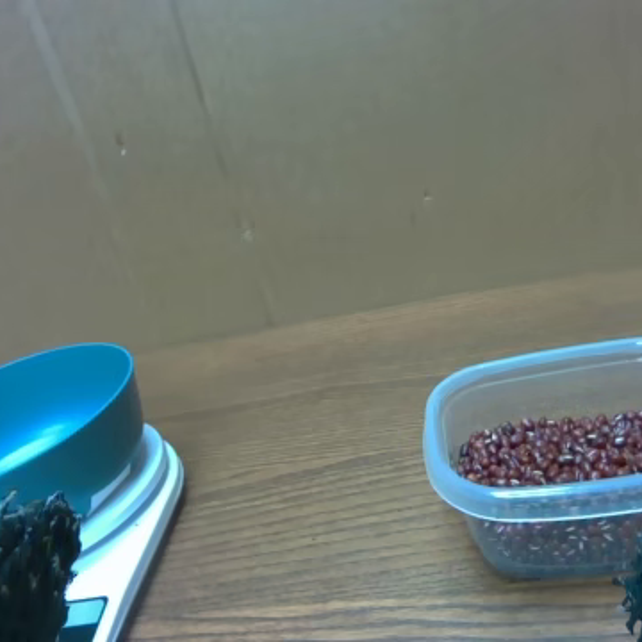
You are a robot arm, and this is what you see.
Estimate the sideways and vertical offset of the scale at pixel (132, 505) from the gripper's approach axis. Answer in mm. Left by 147 millimetres, then down by 187 millimetres
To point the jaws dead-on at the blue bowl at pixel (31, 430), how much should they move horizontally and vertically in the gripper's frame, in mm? Left by 253 millimetres, then down by 186 millimetres
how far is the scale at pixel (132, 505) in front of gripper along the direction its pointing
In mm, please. 208 millimetres
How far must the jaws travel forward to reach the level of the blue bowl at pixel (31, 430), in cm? 28.5 centimetres
